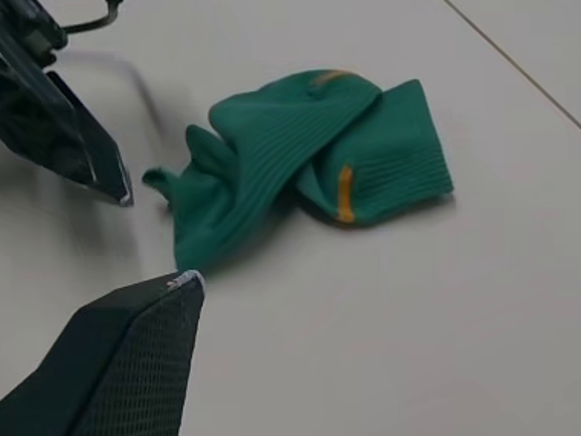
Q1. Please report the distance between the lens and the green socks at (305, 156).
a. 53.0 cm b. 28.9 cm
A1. b. 28.9 cm

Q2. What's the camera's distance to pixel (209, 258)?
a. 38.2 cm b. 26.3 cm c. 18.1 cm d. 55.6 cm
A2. b. 26.3 cm

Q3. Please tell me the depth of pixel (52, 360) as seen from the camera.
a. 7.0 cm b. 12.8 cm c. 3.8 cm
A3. a. 7.0 cm

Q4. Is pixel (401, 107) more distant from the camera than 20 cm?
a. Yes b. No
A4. a. Yes

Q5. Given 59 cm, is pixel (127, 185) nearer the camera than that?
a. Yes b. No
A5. a. Yes

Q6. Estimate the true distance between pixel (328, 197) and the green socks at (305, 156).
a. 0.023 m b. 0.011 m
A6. a. 0.023 m

